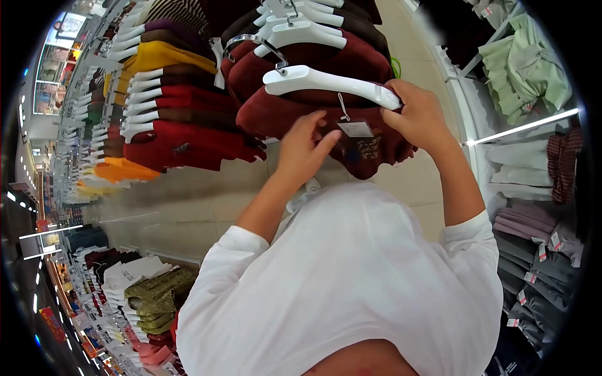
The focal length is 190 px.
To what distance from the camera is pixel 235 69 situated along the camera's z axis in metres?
0.370

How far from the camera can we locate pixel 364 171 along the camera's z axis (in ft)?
2.275

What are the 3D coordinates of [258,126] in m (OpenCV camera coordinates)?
(-0.083, -0.152, 0.410)

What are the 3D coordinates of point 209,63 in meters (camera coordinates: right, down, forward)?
(-0.306, -0.466, 0.518)

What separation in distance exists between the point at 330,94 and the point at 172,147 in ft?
2.064

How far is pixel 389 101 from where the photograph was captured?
0.776ft

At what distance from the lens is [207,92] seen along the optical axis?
50.4 centimetres

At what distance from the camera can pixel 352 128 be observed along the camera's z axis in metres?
0.388

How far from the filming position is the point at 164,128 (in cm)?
44.0

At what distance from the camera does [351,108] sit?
313 mm

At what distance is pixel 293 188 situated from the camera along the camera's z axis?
0.334 meters

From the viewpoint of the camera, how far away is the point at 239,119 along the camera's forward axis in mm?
385

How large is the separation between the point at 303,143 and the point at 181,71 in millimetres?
542

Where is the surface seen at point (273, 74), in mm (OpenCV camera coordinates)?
(-30, -164, 224)
